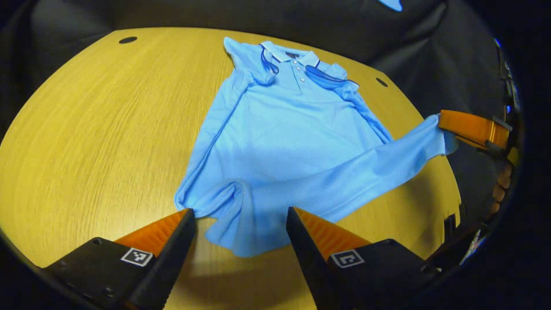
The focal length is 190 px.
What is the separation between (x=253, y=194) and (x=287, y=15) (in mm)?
559

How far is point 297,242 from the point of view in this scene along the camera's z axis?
0.123 metres

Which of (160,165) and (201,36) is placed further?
(201,36)

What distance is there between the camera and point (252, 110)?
24.5 centimetres

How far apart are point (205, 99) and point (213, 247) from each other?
0.211m

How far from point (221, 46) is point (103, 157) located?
36.8 cm

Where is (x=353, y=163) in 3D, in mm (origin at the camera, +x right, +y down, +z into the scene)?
(105, 16, 235)

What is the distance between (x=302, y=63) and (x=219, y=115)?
0.287 meters

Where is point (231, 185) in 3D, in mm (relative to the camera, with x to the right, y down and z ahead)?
(-42, 35, 176)

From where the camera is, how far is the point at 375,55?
0.566 metres

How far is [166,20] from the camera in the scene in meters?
0.333

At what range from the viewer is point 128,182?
0.141 meters

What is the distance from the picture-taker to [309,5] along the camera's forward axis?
0.372 metres

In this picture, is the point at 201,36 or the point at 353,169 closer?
the point at 353,169

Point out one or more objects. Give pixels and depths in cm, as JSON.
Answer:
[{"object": "light blue polo shirt", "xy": [291, 134], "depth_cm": 24.4}, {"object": "yellow wooden table", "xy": [94, 128], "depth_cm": 14.9}]

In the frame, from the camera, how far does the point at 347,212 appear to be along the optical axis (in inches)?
7.92

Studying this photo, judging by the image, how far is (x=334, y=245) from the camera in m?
0.095

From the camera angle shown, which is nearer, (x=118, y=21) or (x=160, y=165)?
(x=160, y=165)
